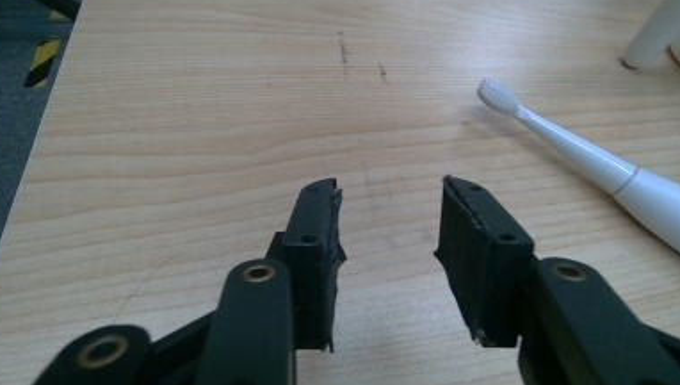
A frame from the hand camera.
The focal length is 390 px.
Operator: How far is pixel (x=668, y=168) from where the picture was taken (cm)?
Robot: 19.5
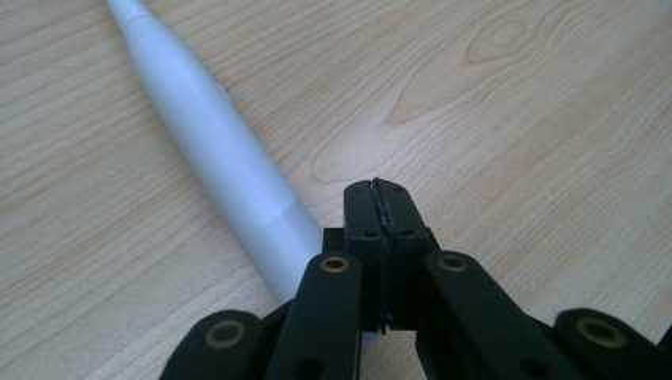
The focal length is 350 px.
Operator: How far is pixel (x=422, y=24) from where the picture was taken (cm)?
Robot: 17.5
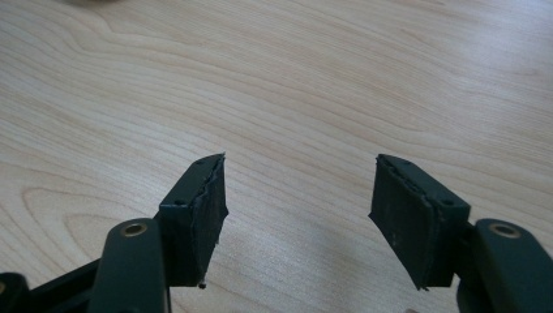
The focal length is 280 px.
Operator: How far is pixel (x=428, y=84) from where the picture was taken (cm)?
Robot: 18.7
